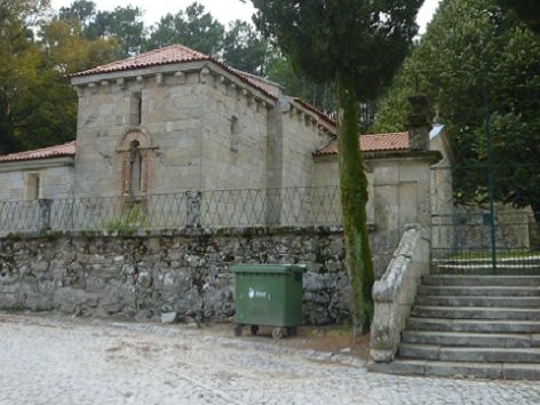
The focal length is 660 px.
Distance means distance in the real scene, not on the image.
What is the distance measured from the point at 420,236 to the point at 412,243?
0.44 m

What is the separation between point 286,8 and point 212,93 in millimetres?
9236

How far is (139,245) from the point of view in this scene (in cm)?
1318

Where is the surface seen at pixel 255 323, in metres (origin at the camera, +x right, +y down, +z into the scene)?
(-0.23, 1.95, 10.90)

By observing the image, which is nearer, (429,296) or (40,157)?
(429,296)

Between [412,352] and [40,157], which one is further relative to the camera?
[40,157]

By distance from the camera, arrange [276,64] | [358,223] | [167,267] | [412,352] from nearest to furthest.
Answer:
[412,352] < [358,223] < [167,267] < [276,64]

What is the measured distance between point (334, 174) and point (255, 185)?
13.3 feet

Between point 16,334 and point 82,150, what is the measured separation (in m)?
10.00

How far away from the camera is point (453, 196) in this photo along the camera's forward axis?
896 inches

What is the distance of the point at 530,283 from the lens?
33.0 ft

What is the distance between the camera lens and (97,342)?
10.6 meters

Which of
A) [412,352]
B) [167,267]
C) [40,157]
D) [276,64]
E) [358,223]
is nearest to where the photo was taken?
[412,352]

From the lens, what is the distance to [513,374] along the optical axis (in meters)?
7.81

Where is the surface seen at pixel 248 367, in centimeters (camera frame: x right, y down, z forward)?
(-27, 211, 863)

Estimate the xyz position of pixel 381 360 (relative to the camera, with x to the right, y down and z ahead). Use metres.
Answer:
(1.40, 1.98, 8.48)

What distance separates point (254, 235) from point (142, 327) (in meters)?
2.66

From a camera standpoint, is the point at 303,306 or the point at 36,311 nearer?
the point at 303,306

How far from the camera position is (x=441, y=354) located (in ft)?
27.9

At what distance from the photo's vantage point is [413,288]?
992 cm

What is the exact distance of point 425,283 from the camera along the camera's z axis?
10.4 m

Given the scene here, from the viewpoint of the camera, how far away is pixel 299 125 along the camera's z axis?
23.8 meters

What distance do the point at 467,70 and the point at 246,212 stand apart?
1025 centimetres
